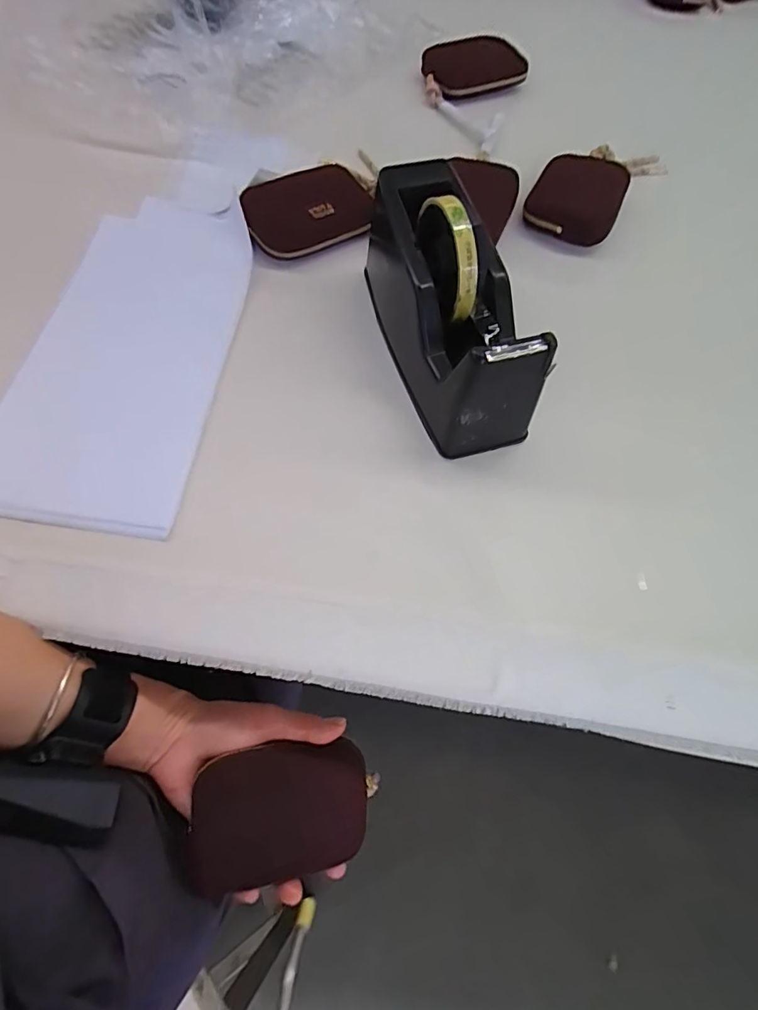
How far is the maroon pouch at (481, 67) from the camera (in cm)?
58.1
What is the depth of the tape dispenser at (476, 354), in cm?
36.2
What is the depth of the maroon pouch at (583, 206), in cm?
48.7
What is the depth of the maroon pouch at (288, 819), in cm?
34.2
